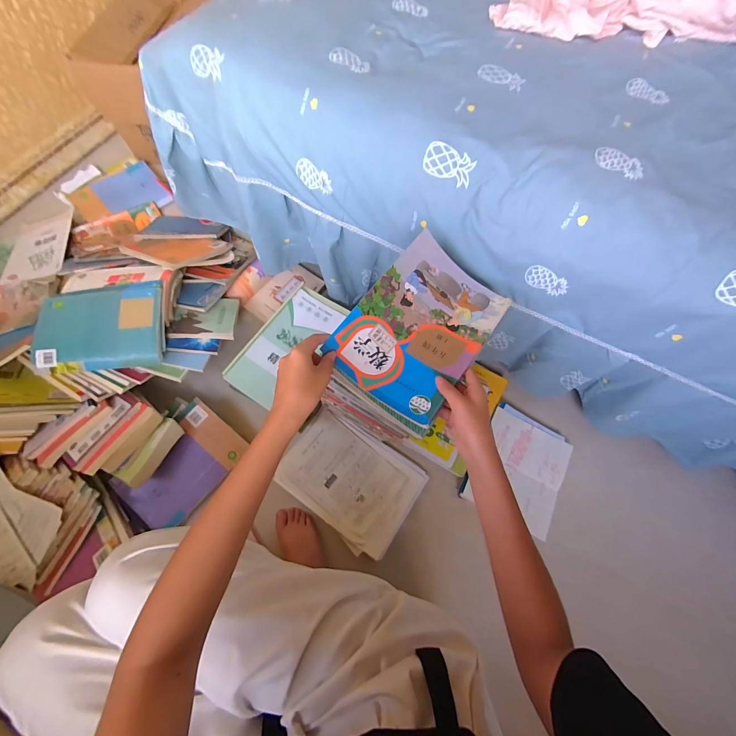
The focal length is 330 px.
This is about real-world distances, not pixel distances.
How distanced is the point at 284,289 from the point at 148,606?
81.0cm

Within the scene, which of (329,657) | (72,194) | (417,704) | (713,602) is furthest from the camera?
(72,194)

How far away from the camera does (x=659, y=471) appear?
78.9 cm

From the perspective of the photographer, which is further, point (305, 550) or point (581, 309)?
point (305, 550)

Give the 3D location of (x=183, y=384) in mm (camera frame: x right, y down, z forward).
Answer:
(-479, 39, 857)

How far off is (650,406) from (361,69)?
82.5 centimetres

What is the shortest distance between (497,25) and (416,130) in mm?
339

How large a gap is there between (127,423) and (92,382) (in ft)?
0.46

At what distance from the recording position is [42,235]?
1009 millimetres

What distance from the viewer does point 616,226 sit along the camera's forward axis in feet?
1.44

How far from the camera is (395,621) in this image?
1.378ft

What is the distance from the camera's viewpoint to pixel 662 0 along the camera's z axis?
0.55 meters

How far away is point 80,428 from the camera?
0.73 metres

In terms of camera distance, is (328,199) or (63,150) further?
(63,150)

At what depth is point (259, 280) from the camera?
95.0 cm

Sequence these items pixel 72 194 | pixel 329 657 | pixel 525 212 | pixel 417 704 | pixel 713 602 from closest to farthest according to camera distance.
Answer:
pixel 417 704 < pixel 329 657 < pixel 525 212 < pixel 713 602 < pixel 72 194

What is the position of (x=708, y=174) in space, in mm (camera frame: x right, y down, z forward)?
(492, -281, 458)

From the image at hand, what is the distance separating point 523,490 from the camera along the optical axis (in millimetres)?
792

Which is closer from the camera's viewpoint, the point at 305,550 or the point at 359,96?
the point at 359,96

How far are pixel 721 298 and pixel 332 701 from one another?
2.281 feet

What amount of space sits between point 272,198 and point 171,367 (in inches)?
17.30

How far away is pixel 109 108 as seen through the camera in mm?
1048

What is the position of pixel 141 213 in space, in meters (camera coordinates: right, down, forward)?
(-0.729, -0.501, 1.052)
